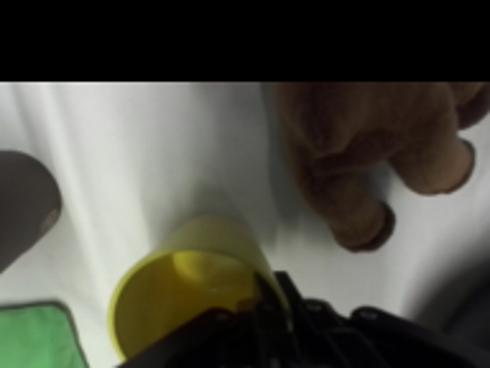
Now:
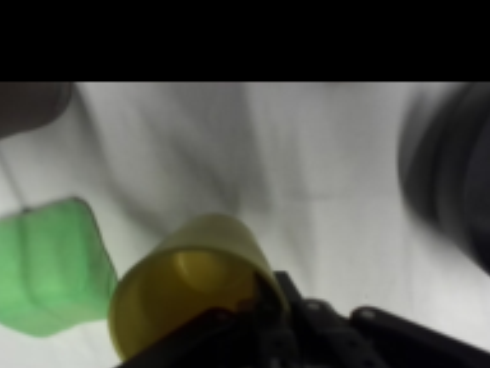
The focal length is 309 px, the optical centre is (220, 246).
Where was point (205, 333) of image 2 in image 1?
on the gripper
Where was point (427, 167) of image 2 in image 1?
hidden
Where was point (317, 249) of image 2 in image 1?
out of view
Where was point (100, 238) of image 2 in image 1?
[76, 341]
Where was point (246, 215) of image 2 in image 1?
hidden
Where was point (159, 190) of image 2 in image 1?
hidden
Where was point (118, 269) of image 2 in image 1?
out of view
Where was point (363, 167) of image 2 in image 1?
hidden
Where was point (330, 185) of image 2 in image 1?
hidden
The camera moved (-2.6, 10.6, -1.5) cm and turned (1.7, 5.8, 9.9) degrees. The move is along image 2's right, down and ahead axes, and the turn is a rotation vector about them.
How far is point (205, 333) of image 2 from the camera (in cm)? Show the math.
Same point in image 1: it moves with the camera, so can't triangulate
Depth by eye ≈ 10.4 cm
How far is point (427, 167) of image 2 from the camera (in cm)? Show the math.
Same point in image 1: hidden, so can't triangulate
Depth by eye ≈ 24.1 cm
